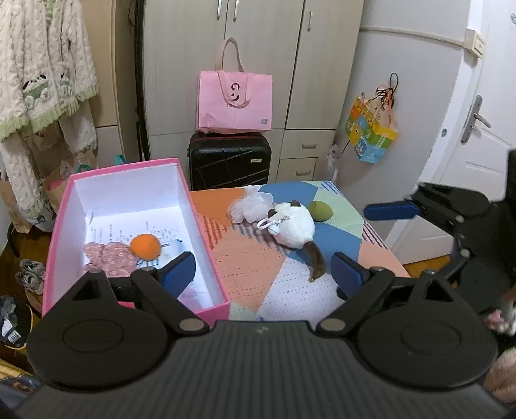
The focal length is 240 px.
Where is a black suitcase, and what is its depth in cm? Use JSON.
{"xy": [229, 161], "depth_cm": 99.1}
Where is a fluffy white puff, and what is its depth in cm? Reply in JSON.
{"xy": [250, 206], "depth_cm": 42.6}
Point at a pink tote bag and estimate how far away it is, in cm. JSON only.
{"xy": [234, 100], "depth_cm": 94.2}
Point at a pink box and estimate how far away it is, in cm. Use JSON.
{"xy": [203, 246], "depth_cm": 27.3}
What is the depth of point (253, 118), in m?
0.982
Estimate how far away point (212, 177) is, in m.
1.019
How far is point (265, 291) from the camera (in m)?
0.344
